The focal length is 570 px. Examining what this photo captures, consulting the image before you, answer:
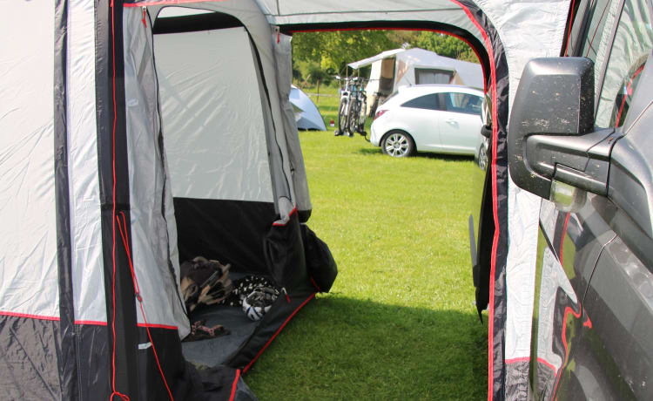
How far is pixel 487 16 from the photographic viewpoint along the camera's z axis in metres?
2.26

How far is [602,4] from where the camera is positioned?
189cm

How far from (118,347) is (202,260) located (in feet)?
6.97

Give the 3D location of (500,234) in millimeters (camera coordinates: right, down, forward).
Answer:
(714, 138, 2344)

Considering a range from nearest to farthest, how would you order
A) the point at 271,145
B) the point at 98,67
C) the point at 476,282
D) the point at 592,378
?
the point at 592,378 < the point at 98,67 < the point at 476,282 < the point at 271,145

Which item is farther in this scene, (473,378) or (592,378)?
(473,378)

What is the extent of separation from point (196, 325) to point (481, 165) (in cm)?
215

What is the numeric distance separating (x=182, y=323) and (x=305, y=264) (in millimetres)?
1609

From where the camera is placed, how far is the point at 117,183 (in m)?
2.38

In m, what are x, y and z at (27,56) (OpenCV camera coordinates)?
(-1.28, -0.62, 2.44)

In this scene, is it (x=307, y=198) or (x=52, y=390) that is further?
(x=307, y=198)

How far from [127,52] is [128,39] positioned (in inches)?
2.2

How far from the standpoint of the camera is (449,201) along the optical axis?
26.3 feet

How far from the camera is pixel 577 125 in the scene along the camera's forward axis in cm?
124

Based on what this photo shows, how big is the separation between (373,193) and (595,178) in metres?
7.18

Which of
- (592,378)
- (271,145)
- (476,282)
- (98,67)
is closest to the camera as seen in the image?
(592,378)

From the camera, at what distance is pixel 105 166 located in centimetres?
238

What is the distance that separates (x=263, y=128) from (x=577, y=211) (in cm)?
327

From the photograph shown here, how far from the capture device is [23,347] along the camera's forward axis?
2.61 m

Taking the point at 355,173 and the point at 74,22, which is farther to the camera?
the point at 355,173

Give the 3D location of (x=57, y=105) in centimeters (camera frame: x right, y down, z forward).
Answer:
(-113, -40, 240)

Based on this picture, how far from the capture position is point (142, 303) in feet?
8.14

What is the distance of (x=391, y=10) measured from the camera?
343cm
